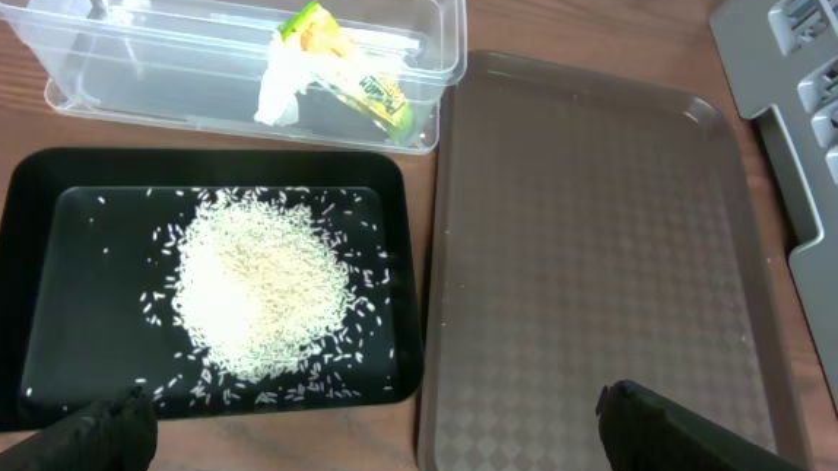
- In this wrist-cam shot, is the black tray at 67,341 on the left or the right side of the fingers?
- left
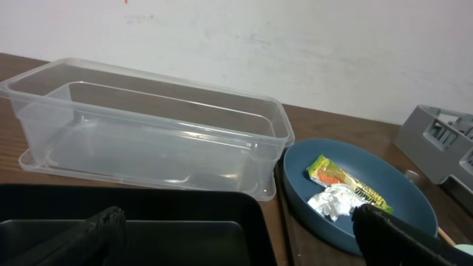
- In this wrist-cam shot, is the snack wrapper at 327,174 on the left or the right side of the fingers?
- right
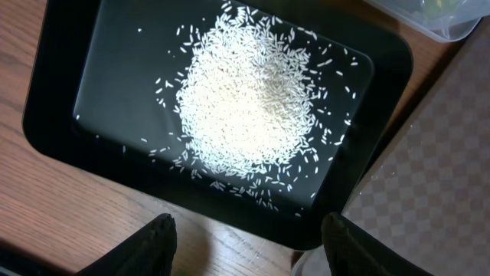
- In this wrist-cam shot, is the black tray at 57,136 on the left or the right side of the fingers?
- left
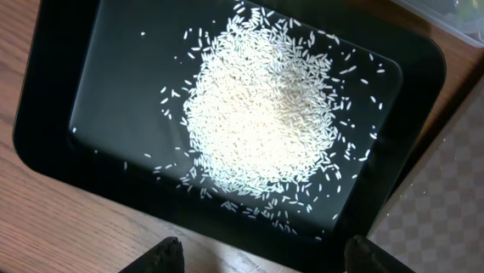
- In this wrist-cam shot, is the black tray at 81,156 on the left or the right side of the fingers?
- left
